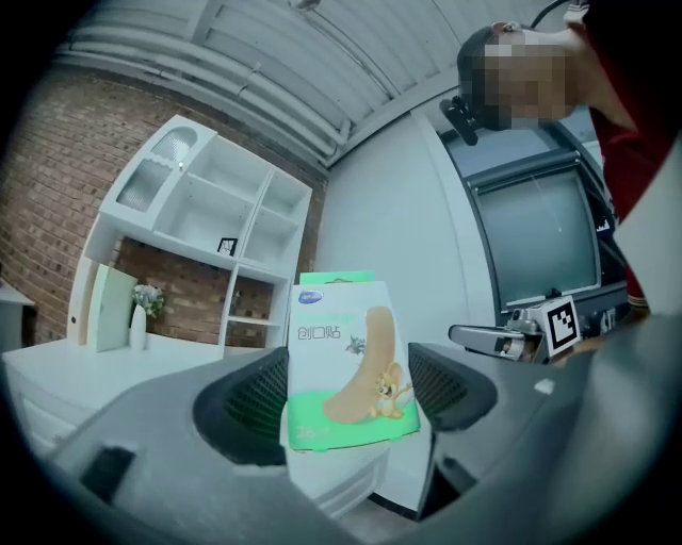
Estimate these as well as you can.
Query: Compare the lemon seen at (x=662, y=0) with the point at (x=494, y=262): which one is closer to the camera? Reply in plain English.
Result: I can't tell, because I don't see any lemon.
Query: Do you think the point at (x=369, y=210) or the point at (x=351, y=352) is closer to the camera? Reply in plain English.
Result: The point at (x=351, y=352) is closer.
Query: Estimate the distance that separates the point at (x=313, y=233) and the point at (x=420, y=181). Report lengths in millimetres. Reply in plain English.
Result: Just about 935 millimetres.
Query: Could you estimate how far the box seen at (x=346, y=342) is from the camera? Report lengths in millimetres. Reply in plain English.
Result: 91 millimetres, roughly.
